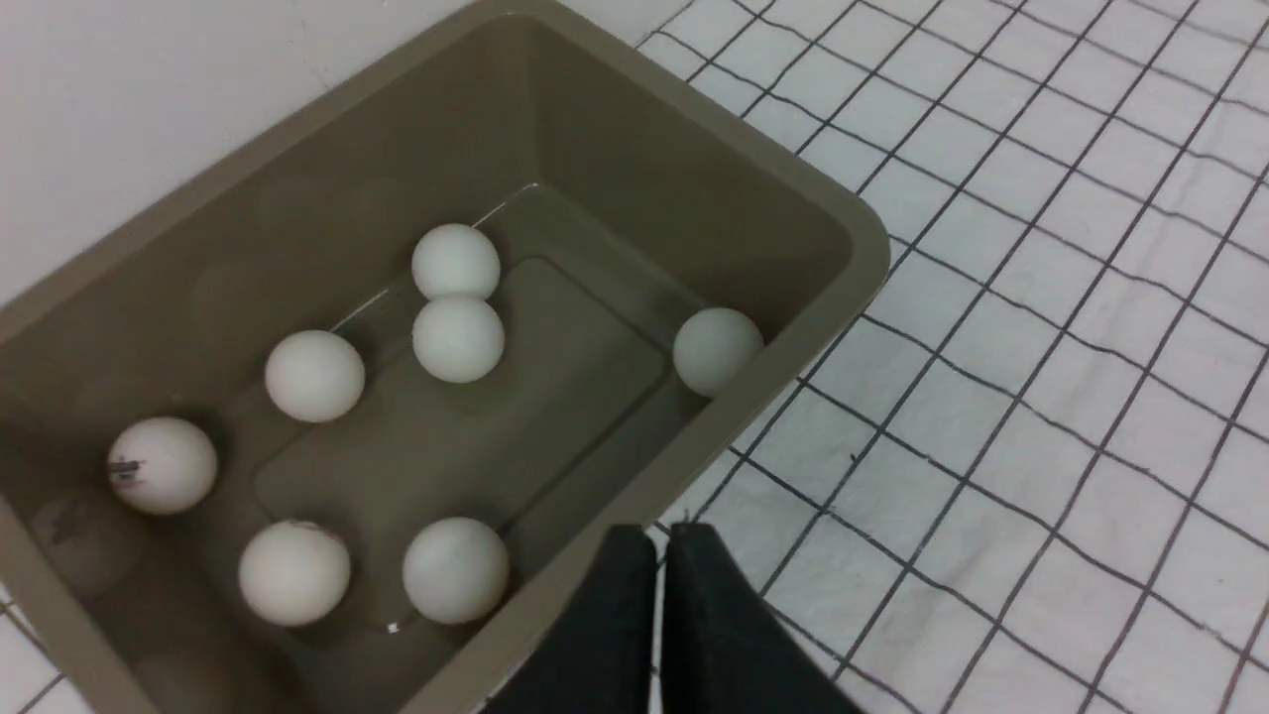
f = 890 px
far object the table tennis ball at pixel (x=456, y=571) vs the box at pixel (x=513, y=130): the box
required jaw opening for the table tennis ball at pixel (x=456, y=571): 4.0 centimeters
